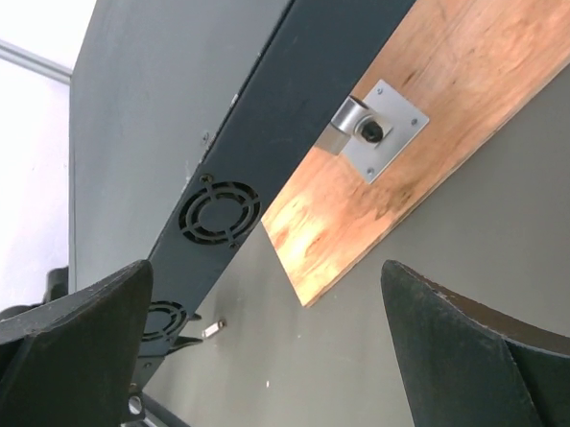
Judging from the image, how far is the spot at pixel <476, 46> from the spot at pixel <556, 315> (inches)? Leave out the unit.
11.0

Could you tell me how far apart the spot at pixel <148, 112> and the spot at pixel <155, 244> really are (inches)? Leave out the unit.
3.3

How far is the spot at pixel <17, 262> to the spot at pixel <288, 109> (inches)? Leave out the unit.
37.0

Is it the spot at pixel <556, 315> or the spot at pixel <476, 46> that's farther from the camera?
spot at pixel <476, 46>

